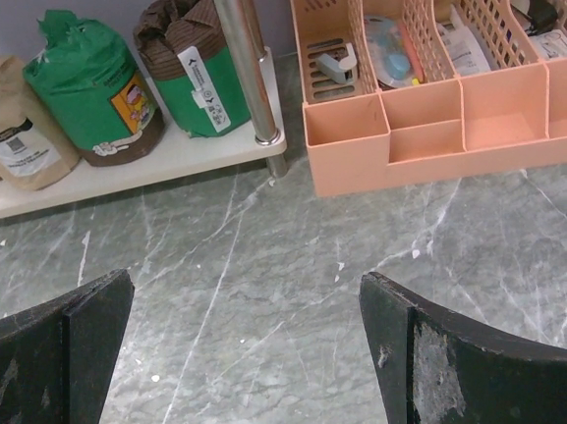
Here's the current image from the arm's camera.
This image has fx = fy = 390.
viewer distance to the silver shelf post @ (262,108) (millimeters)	406
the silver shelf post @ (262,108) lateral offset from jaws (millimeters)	5 right
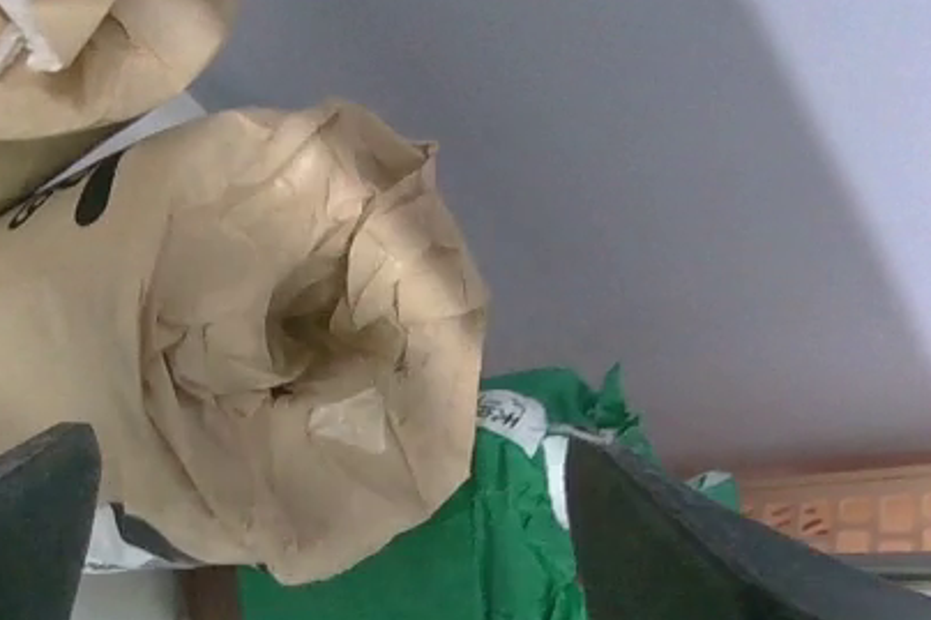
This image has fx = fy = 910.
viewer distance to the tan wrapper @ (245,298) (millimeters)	176
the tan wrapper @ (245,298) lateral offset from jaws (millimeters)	25 left
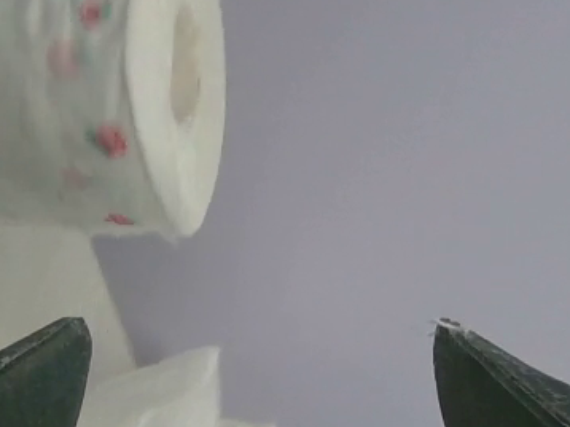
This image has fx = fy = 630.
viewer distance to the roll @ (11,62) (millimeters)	163
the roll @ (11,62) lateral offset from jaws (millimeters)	74 left
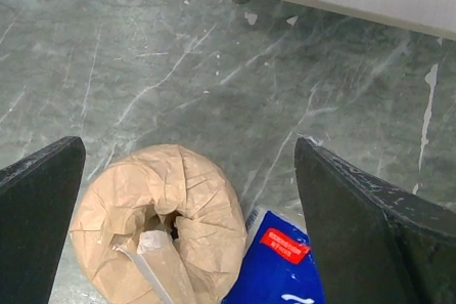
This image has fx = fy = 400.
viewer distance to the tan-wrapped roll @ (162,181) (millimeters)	240
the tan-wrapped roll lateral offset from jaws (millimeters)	26 left
